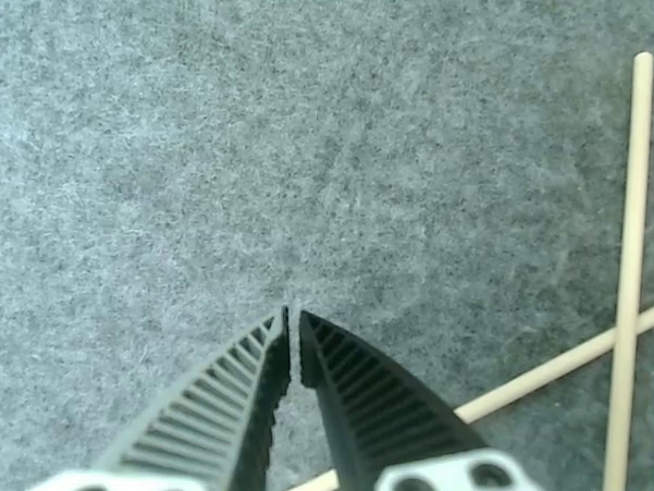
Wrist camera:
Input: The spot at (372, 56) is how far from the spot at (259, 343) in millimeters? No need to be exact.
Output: distance from the spot at (259, 343) to the spot at (372, 56) is roughly 111 millimetres
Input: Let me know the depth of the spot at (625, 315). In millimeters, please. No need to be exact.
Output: In camera coordinates, the spot at (625, 315) has a depth of 160 millimetres.
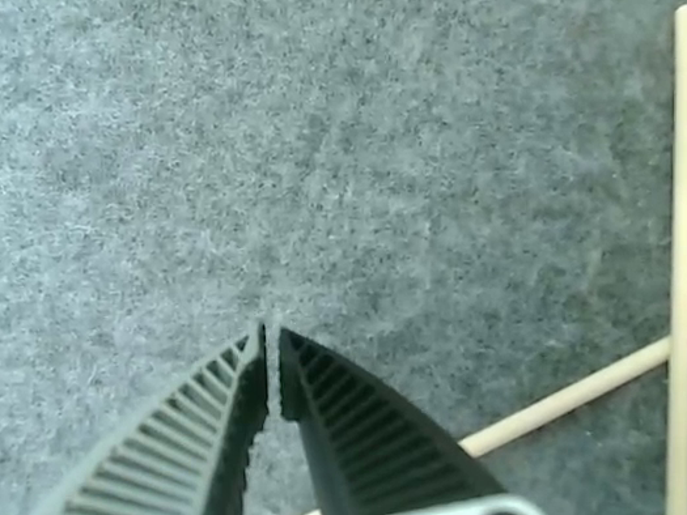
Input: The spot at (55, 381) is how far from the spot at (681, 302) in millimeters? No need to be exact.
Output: distance from the spot at (681, 302) to the spot at (55, 381) is roughly 176 millimetres
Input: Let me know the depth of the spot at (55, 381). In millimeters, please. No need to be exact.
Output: In camera coordinates, the spot at (55, 381) has a depth of 166 millimetres.
